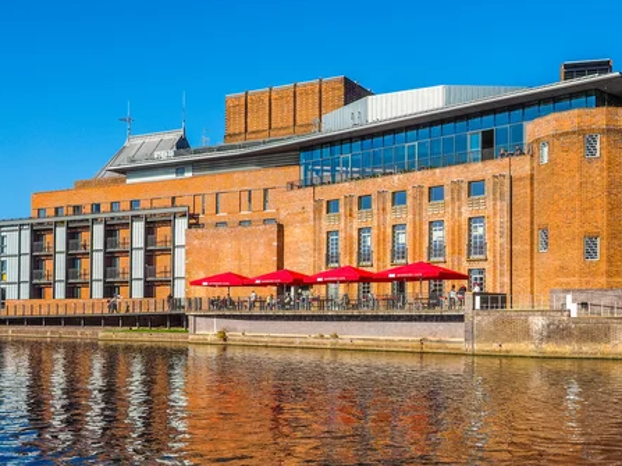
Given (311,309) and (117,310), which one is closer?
(311,309)

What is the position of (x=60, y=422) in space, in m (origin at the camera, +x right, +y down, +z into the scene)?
(-6.29, 4.76, 21.35)

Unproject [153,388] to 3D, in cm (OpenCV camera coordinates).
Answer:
(-551, 547, 2968)

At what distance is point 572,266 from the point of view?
47.4m

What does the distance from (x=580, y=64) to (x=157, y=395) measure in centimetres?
3994

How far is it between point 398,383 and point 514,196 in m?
24.9

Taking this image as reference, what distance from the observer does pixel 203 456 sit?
16492 mm

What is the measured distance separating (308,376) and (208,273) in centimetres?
3808

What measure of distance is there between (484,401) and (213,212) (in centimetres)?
5231

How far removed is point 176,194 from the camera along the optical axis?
255ft

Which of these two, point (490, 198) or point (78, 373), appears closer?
point (78, 373)

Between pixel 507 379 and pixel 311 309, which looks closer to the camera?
pixel 507 379

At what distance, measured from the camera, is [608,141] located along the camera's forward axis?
4716cm

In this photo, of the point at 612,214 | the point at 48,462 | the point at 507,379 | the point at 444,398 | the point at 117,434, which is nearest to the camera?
the point at 48,462

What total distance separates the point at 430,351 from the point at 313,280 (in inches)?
435

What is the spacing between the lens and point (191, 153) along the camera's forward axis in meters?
78.6

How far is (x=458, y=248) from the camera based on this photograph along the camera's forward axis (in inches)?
2167

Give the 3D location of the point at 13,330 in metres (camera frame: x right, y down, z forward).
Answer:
(-25.98, 8.52, 74.50)

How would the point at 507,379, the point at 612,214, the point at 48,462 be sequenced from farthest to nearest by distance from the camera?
the point at 612,214
the point at 507,379
the point at 48,462

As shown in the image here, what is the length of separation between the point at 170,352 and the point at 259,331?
8557 millimetres

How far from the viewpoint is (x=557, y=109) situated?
51.7 m

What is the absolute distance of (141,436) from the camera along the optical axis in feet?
62.8

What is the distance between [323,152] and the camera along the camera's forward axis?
65766 millimetres
